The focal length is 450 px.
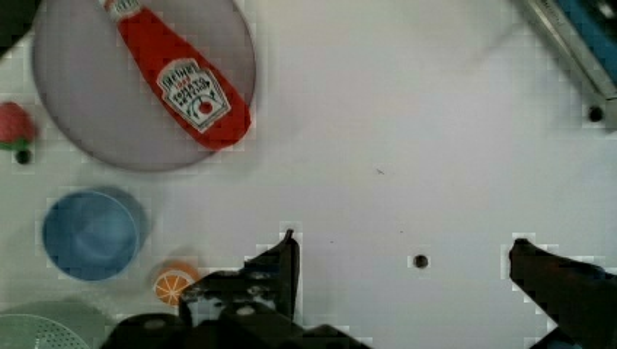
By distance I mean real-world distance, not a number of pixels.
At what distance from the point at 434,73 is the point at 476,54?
0.178 ft

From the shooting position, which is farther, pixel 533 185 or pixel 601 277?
pixel 533 185

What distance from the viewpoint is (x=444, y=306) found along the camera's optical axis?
1.690ft

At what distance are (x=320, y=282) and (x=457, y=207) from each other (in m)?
0.184

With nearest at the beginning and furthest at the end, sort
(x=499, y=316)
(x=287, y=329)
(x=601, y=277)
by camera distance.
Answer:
(x=287, y=329) < (x=601, y=277) < (x=499, y=316)

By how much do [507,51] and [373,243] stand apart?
281mm

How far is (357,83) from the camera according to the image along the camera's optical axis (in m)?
0.537

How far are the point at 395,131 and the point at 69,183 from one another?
0.384 meters

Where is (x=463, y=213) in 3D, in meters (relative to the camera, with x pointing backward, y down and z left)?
(-0.530, 0.051, -0.175)

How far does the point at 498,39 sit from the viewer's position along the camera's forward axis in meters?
0.534

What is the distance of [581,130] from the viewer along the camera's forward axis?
1.751 feet

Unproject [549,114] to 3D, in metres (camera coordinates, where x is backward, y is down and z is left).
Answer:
(-0.537, -0.067, -0.279)

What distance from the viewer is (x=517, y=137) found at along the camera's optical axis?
21.16 inches

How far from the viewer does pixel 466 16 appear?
534 millimetres

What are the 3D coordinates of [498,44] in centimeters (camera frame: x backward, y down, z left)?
(-53.6, -15.0, -21.8)

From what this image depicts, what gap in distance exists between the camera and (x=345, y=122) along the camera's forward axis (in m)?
0.543

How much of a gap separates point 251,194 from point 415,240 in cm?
20.2

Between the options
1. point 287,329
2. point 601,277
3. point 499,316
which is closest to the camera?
point 287,329

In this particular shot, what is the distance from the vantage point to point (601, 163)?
1.727 feet

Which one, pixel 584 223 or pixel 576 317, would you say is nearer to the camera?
pixel 576 317

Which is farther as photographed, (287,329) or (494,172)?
(494,172)

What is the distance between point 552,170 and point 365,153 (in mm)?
220

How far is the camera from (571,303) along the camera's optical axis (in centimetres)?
13.6
